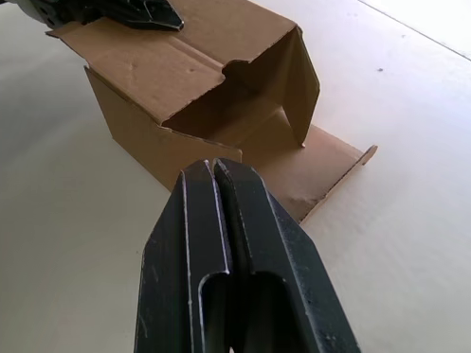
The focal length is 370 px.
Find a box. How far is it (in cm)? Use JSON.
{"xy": [187, 90], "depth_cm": 17.7}
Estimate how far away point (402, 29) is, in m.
0.305
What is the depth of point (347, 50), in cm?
29.6
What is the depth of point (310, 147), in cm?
23.1
